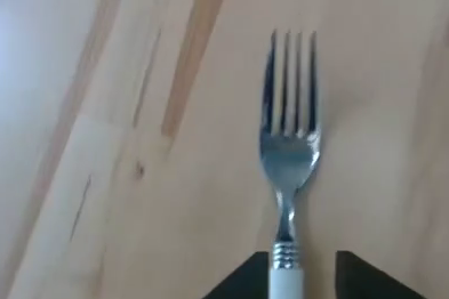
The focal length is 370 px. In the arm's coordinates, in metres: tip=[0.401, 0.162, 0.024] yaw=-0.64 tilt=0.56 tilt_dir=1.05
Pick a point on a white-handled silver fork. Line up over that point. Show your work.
White-handled silver fork: pixel (285, 202)
Spot straight below the gripper: (306, 271)
Offset right in the picture: about -0.007 m
Offset up in the picture: about 0.025 m
Picture right, in the arm's axes = (cos(yaw), sin(yaw)) = (cos(-0.64), sin(-0.64)) = (0.802, -0.597)
Picture up, in the arm's axes = (-sin(yaw), cos(yaw)) = (0.597, 0.802)
Move = offset right * picture right + offset up * picture up = -0.007 * (0.802, -0.597) + 0.025 * (0.597, 0.802) = (0.009, 0.024) m
Target = tip + move = (0.401, 0.162) + (0.009, 0.024) = (0.410, 0.186) m
Distance to move = sqrt(0.009^2 + 0.024^2) = 0.026 m
Lined up before moving (within 0.02 m)? 0.026 >= 0.02, so no
